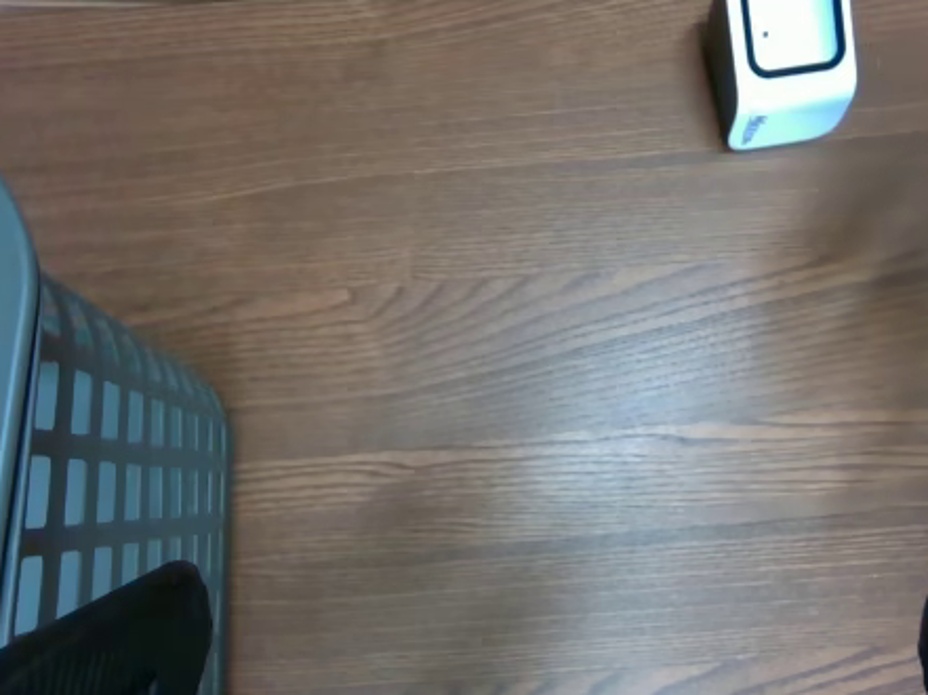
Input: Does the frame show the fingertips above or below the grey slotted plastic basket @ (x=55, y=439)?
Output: below
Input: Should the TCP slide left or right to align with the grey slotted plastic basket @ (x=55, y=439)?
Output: left
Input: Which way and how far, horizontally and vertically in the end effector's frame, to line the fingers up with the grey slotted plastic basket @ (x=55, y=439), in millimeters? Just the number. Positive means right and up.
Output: [-189, -69]
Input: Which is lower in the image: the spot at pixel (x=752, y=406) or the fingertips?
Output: the fingertips
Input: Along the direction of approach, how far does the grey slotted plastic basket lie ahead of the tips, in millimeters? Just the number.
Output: 148
